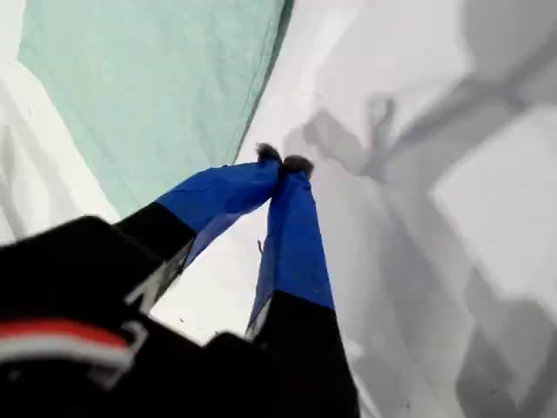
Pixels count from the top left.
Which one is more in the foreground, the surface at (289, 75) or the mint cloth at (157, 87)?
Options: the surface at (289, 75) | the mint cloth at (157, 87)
the surface at (289, 75)
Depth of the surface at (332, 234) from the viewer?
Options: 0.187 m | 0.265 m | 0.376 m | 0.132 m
0.187 m
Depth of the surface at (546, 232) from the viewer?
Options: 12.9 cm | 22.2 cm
12.9 cm
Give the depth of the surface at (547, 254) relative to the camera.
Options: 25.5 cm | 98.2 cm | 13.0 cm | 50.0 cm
13.0 cm
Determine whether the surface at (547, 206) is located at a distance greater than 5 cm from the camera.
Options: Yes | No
Yes
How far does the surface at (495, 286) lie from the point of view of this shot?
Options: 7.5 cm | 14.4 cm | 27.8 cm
14.4 cm
